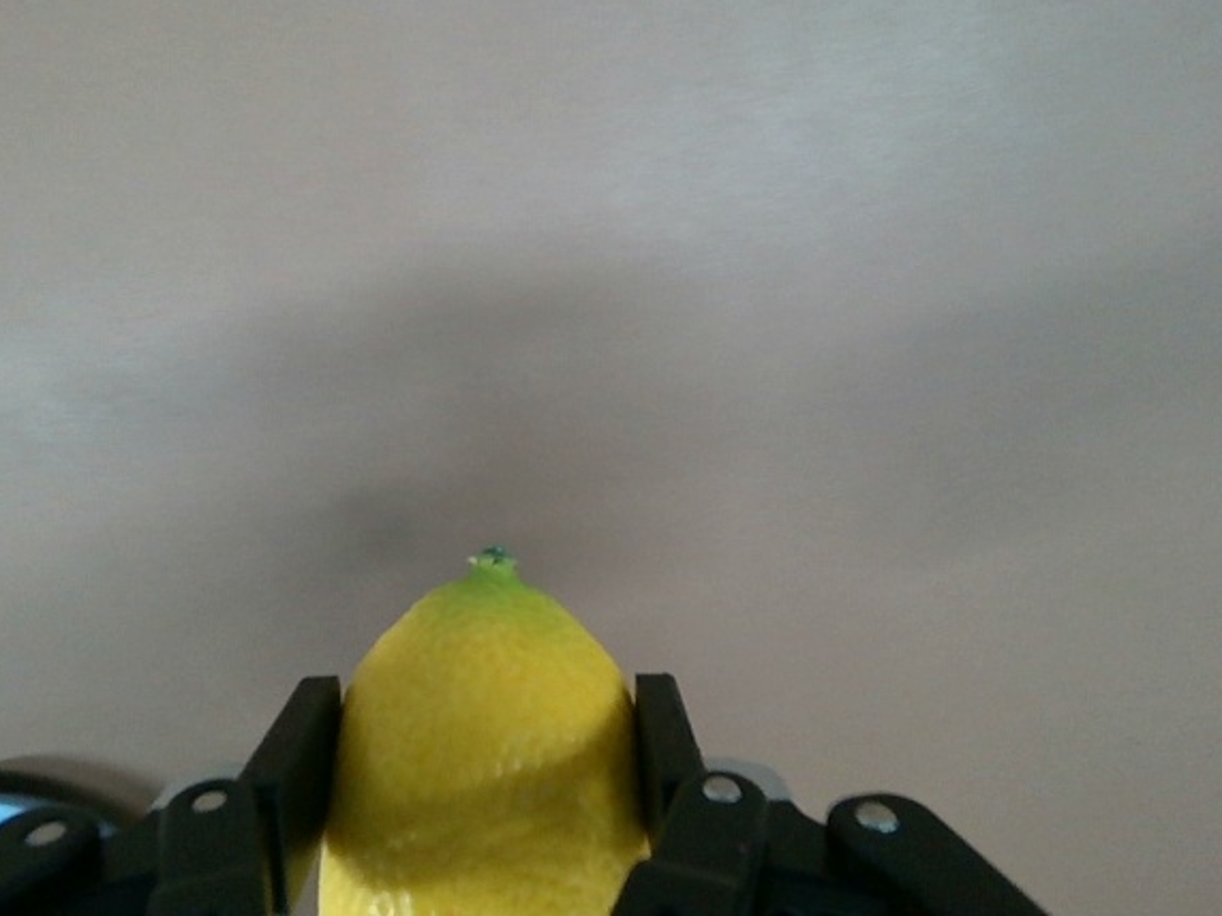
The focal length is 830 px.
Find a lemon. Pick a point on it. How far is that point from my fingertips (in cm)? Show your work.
Where the fingertips would meet: pixel (487, 707), depth: about 16.4 cm
Lemon: pixel (486, 750), depth: about 13.1 cm
Ahead = object depth - fingertip depth = 13.1 - 16.4 = -3.3 cm
Right of the fingertips: about 0.2 cm
Down from the fingertips: about -0.5 cm
Straight-line distance = sqrt(ahead^2 + right^2 + down^2) = sqrt((-3.3)^2 + 0.2^2 + (-0.5)^2) = 3.3 cm
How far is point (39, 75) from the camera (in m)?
0.305
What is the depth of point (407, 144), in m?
0.299
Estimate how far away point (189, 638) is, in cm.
34.9
